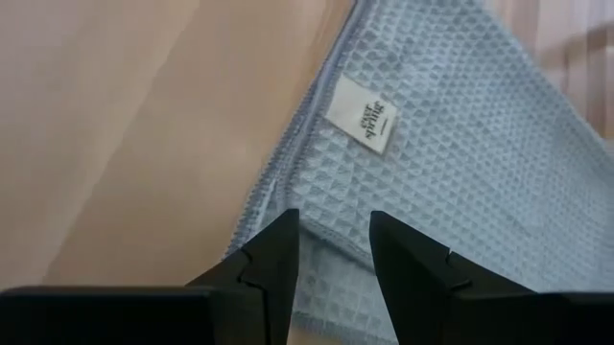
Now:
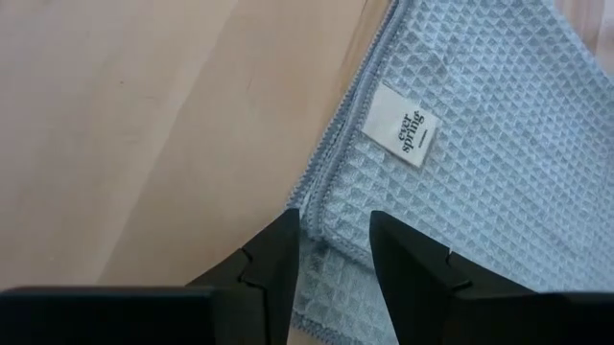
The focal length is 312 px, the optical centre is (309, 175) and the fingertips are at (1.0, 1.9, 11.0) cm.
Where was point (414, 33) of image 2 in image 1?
[372, 31]
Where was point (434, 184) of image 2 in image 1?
[397, 169]
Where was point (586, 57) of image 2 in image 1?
[526, 59]
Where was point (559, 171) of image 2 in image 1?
[511, 158]
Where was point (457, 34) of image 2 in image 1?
[411, 36]
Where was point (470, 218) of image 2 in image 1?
[433, 199]
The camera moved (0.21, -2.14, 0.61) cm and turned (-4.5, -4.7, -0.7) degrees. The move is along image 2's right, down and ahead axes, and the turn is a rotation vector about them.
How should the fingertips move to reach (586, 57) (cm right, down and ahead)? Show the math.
Match in image 1: (526, 59)
Lens distortion: small
Without the rotation = (526, 59) rotated by (4.5, 4.7, 0.7) degrees = (577, 25)
Shift in y = 25 - 57 = -32 px
Pixels from centre = 25 - 175 = -150 px
Depth = (focal length * move down - pixels from centre * move ahead) / shift = (312 * (-2.14) - (-150) * 0.61) / (-32) = (-667.68 - (-91.5)) / (-32) = -576.18 / (-32) = 18.0 cm
Right of the camera: about 16.2 cm
Down from the camera: about -6.9 cm
Offset = (right, down, depth) - fingertips = (16.2, -6.9, 18.0) - (1.0, 1.9, 11.0) = (15.2, -8.8, 7.0) cm
Would the fingertips close on that exact spot? no
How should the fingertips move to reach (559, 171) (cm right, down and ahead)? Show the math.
Match in image 1: (511, 158)
Lens distortion: small
Without the rotation = (511, 158) rotated by (4.5, 4.7, 0.7) degrees = (552, 134)
Shift in y = 134 - 171 = -37 px
Pixels from centre = 134 - 175 = -41 px
Depth = (focal length * move down - pixels from centre * move ahead) / shift = (312 * (-2.14) - (-41) * 0.61) / (-37) = (-667.68 - (-25.01)) / (-37) = -642.67 / (-37) = 17.4 cm
Right of the camera: about 14.2 cm
Down from the camera: about -0.2 cm
Offset = (right, down, depth) - fingertips = (14.2, -0.2, 17.4) - (1.0, 1.9, 11.0) = (13.2, -2.1, 6.4) cm
Would the fingertips close on that exact spot? no
